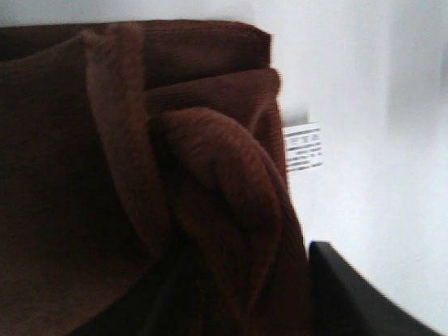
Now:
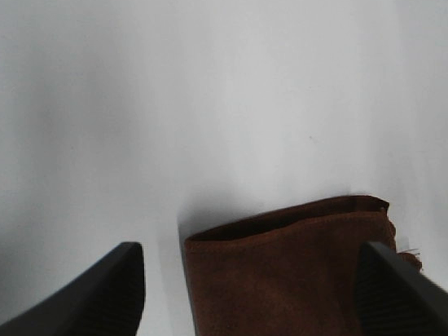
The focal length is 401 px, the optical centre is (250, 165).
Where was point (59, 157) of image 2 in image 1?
out of view
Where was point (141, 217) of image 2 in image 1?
out of view
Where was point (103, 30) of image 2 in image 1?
out of view
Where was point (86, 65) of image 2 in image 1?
out of view
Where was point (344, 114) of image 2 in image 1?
out of view
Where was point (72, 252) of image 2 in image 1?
out of view
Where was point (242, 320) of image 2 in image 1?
out of view
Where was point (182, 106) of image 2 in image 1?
out of view
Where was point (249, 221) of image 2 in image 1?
out of view
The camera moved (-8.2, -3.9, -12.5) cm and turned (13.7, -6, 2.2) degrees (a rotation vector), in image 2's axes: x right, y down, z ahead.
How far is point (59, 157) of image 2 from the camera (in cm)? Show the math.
In image 1: out of view, so can't triangulate
Depth ~ 21.8 cm
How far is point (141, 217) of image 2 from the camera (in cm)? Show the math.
In image 1: out of view, so can't triangulate
Depth ~ 23.6 cm
